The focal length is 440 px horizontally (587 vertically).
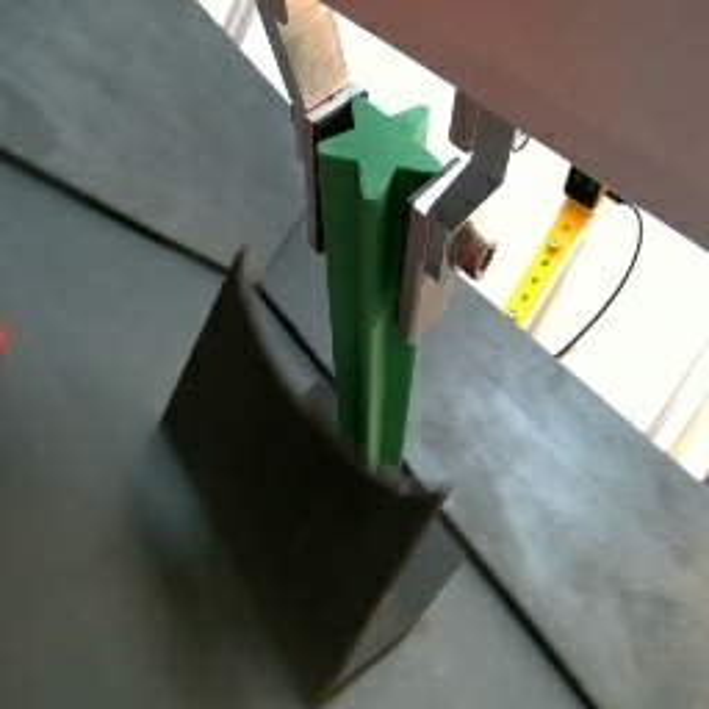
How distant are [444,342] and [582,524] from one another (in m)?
0.180

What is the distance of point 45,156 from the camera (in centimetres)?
31.1

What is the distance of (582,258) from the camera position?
555 millimetres

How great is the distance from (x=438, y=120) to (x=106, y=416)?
612mm

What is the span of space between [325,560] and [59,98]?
1.098 ft

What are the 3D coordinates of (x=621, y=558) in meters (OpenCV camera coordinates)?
(0.218, 0.119, 0.340)

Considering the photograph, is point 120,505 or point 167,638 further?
point 120,505

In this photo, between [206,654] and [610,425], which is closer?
[206,654]

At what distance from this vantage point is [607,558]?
0.339m

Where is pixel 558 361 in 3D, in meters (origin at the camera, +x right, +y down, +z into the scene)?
(0.221, 0.003, 0.450)

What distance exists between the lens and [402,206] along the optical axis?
4.65 inches

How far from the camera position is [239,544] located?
171 mm

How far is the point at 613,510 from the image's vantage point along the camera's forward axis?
0.360m

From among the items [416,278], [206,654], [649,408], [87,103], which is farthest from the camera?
[649,408]

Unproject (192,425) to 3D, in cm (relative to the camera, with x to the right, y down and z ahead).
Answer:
(-6.9, 2.3, 19.5)

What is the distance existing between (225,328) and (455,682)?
0.170 m

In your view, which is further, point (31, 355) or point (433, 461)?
point (433, 461)

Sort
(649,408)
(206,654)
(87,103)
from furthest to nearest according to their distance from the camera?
(649,408)
(87,103)
(206,654)

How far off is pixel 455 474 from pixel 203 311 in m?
0.235

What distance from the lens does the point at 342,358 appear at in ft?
0.485

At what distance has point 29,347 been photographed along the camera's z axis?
0.181 metres

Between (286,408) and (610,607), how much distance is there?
295 mm

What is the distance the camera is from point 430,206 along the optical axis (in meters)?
0.105
